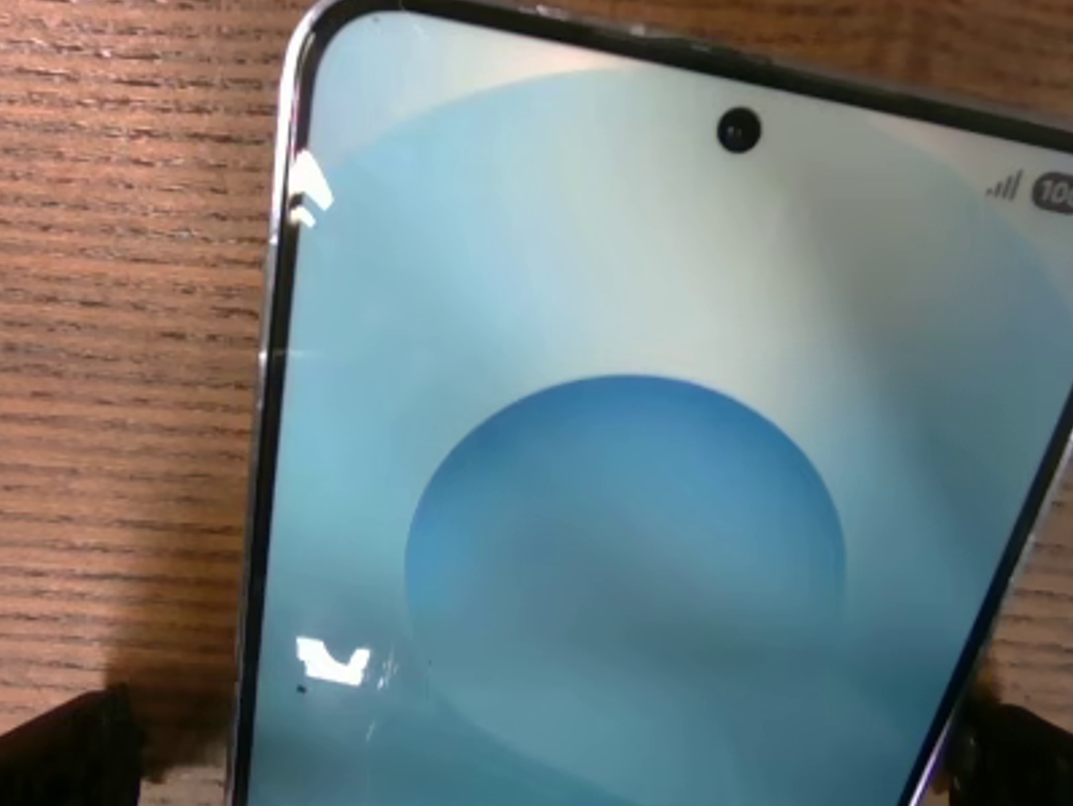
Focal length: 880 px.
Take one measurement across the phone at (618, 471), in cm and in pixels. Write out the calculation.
Physical size ≈ 7.7 cm
Opposite edges: (257, 444), (1042, 504)
Apparent size = √((1042 - 257)² + (504 - 444)²) = 787 px
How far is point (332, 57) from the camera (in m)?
0.073
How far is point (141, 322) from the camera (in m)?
0.082
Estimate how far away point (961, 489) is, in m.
0.085
